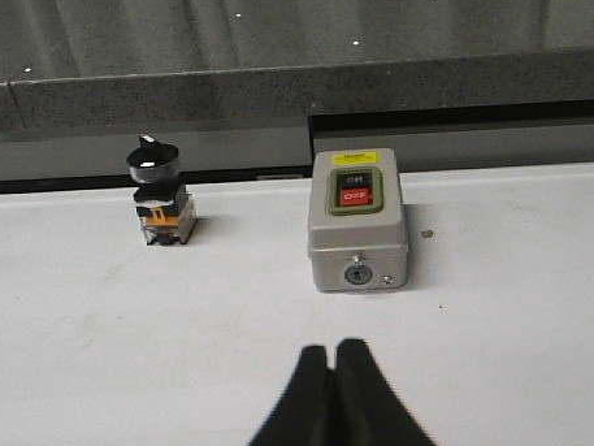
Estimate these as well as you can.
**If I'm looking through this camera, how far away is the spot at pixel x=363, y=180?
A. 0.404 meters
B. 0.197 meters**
A

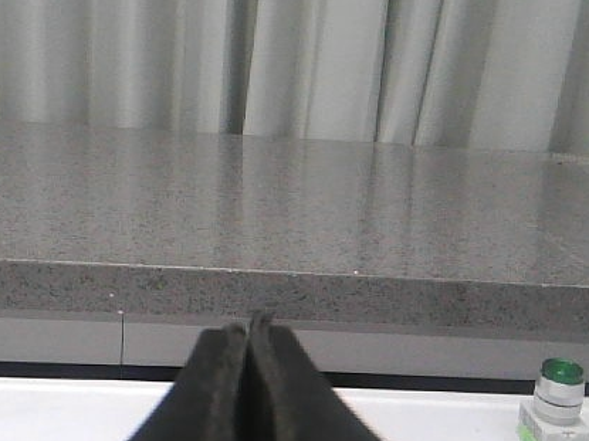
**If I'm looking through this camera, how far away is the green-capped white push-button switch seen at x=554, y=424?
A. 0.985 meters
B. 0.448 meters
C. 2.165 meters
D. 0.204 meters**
B

